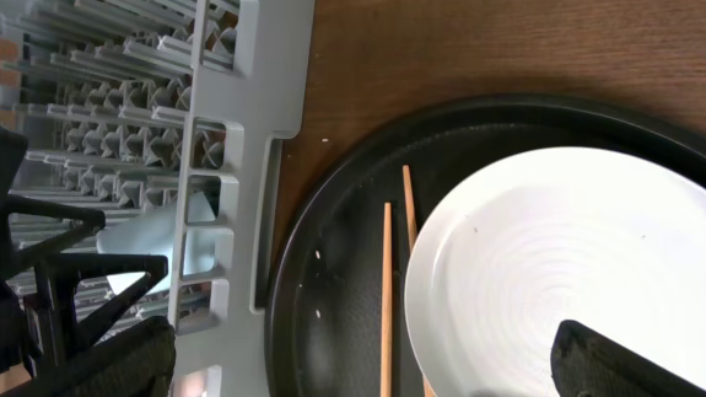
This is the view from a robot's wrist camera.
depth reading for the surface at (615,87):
21.9 centimetres
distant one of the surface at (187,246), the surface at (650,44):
The surface at (187,246)
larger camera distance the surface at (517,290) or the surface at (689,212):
The surface at (517,290)
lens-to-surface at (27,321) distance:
21.8 centimetres
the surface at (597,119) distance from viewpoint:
20.9 centimetres
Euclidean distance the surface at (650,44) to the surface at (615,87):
2.7 centimetres
